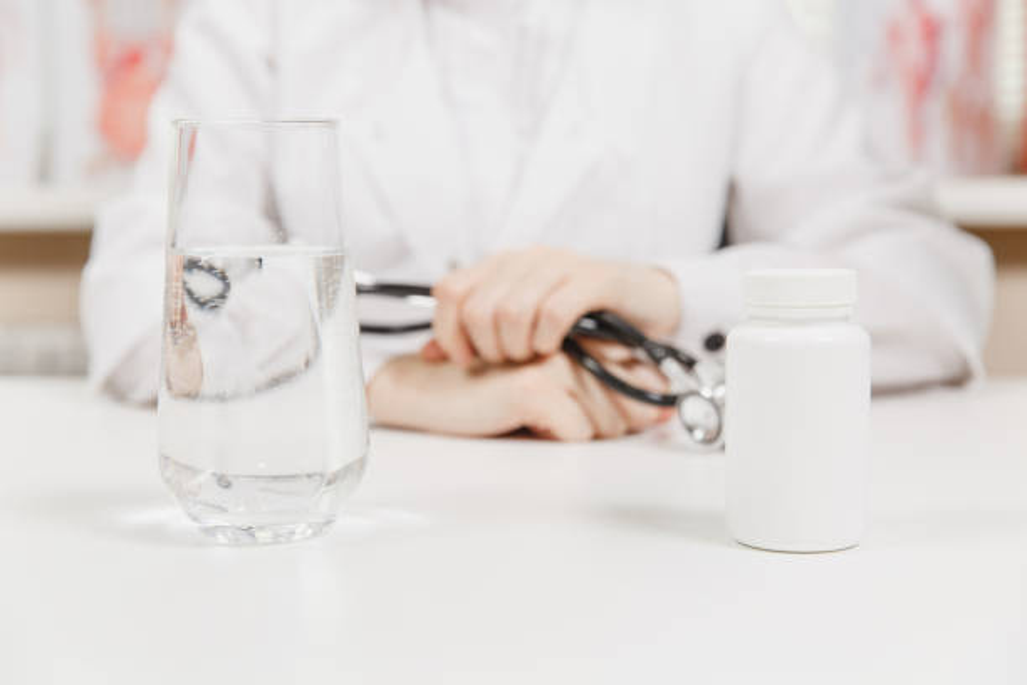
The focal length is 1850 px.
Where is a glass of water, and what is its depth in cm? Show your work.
Pixel: (259, 333)
Edges: (252, 121), (265, 541)
Size in the image = √((265 - 252)² + (541 - 121)²) = 420 px
Actual size ≈ 13.6 cm
Depth = focal length × actual size / size in the image = 1850 × 13.6 / 420 = 59.9 cm
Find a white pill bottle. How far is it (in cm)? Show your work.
Pixel: (799, 413)
Edges: (796, 551), (799, 269)
Size in the image = √((799 - 796)² + (551 - 269)²) = 282 px
Actual size ≈ 9.0 cm
Depth = focal length × actual size / size in the image = 1850 × 9.0 / 282 = 59.0 cm
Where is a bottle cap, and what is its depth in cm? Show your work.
Pixel: (801, 287)
Edges: (745, 289), (856, 287)
Size in the image = √((856 - 745)² + (289 - 287)²) = 111 px
Actual size ≈ 3.5 cm
Depth = focal length × actual size / size in the image = 1850 × 3.5 / 111 = 58.3 cm
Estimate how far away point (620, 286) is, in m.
0.86
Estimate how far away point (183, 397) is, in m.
0.60
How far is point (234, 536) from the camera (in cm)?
61.1
